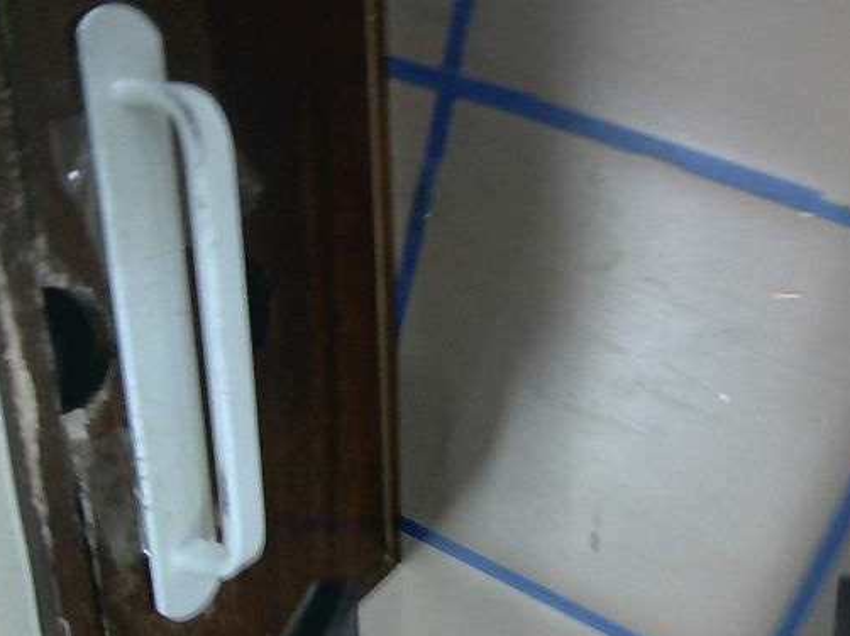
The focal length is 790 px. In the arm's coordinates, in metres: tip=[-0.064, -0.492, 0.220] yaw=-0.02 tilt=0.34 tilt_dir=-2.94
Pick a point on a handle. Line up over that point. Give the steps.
Handle: pixel (134, 105)
Spot straight below the gripper: (732, 361)
Error right in the picture ≈ -0.158 m
Error up in the picture ≈ 0.104 m
Picture right, in the arm's axes = (cos(yaw), sin(yaw)) = (cos(-0.02), sin(-0.02)) = (1.000, -0.020)
Picture up, in the arm's axes = (-sin(yaw), cos(yaw)) = (0.020, 1.000)
Move = error right × picture right + error up × picture up = -0.158 × (1.000, -0.020) + 0.104 × (0.020, 1.000) = (-0.156, 0.107) m
New position = tip + move = (-0.064, -0.492) + (-0.156, 0.107) = (-0.220, -0.385) m
Length of the move = √((-0.156)² + 0.107²) = 0.189 m
Lined up already (within 0.02 m)? 0.189 ≥ 0.02, so no
